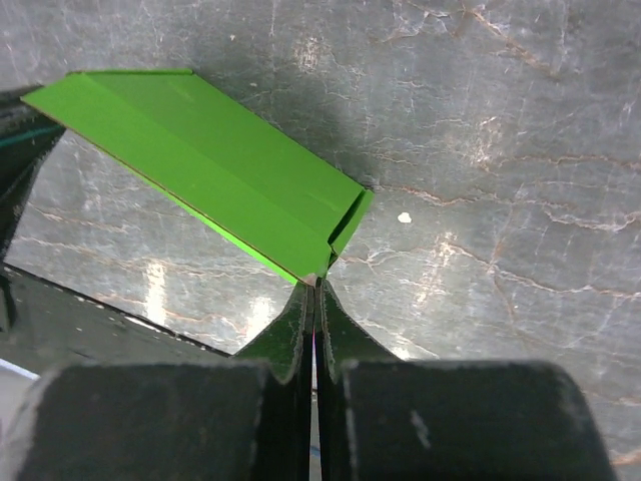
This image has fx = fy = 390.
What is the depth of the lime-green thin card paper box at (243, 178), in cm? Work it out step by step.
Actual size ≈ 12.6 cm
Opposite edges: (85, 72), (344, 246)
Size in the image = √((344 - 85)² + (246 - 72)²) = 312 px
Depth = focal length × actual size / size in the image = 390 × 12.6 / 312 = 15.8 cm
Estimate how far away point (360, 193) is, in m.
0.212
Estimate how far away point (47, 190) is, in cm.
28.8
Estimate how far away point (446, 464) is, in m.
0.029
